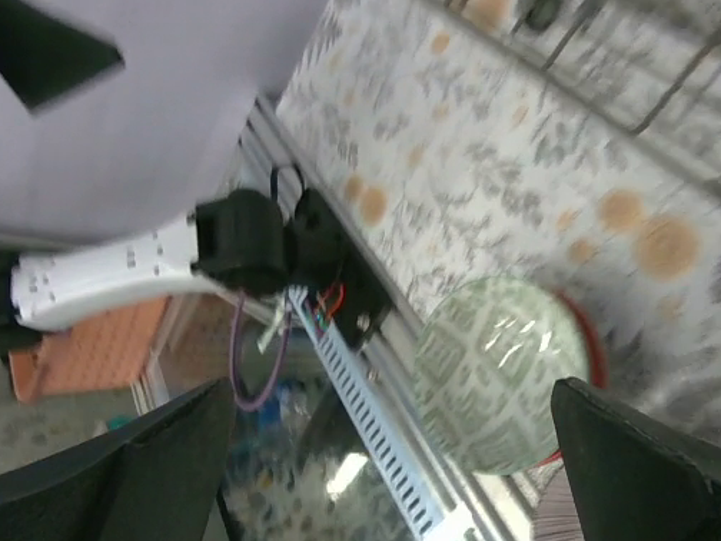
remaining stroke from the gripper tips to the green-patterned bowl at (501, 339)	14.6 cm.
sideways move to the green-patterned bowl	7.1 cm to the right.
